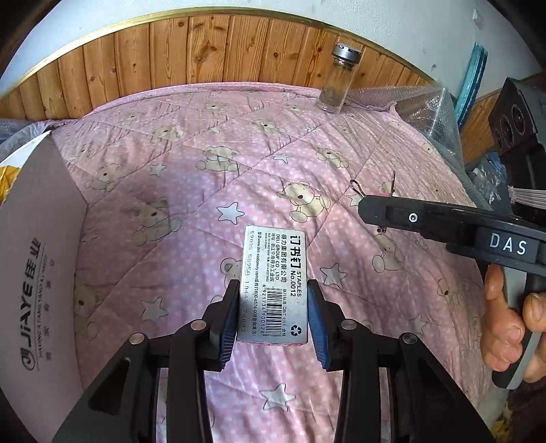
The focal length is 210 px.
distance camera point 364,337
2.7 inches.

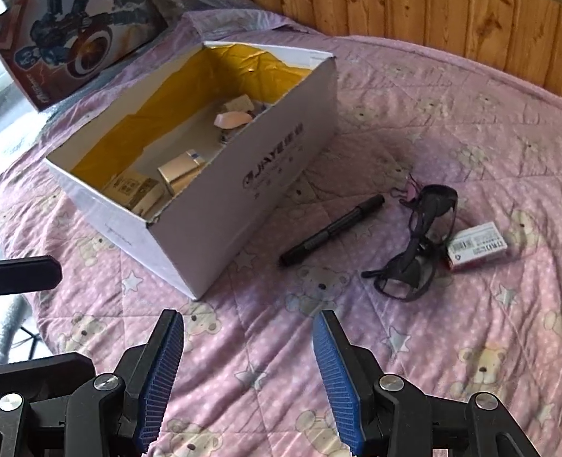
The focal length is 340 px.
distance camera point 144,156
17.9 inches.

